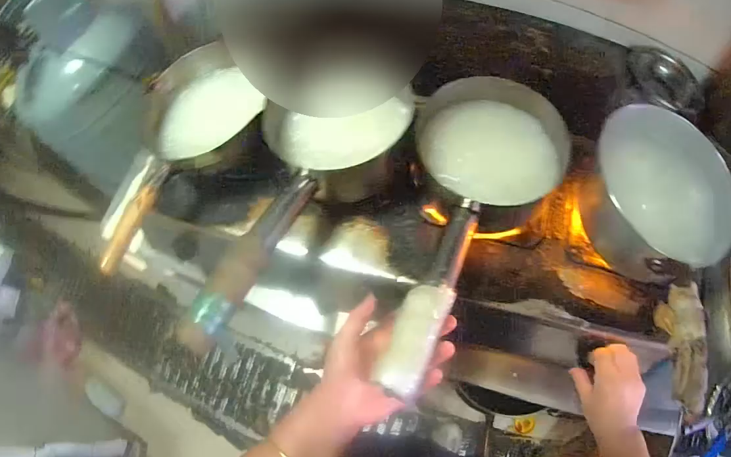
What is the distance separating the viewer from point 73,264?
156.5cm

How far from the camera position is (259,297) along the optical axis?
742 mm

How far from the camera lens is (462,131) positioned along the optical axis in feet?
1.628

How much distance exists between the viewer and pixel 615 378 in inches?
15.93

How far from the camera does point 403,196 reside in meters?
0.545

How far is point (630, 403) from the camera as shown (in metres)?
0.385

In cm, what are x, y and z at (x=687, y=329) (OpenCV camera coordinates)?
(29.6, 8.9, 28.0)

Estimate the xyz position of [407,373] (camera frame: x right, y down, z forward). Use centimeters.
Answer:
(3.7, 12.9, 34.3)

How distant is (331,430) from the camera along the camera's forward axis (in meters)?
0.357

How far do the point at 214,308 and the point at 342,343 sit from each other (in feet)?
0.434

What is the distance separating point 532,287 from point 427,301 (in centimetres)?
19.9

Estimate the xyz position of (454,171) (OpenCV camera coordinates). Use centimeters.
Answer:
(11.1, -7.3, 49.9)

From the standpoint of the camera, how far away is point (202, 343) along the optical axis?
1.201 feet

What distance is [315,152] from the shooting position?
0.489 metres
